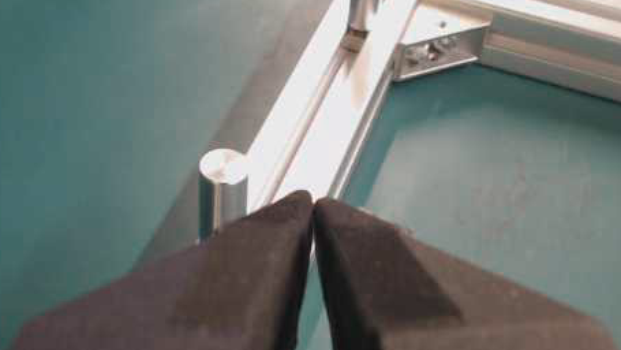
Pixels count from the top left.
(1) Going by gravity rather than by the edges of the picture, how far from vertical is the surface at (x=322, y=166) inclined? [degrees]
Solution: 84°
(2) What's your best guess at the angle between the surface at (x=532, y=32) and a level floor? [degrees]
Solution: 73°
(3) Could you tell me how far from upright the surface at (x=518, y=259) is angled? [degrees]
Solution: 90°
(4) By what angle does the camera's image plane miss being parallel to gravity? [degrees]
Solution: 45°
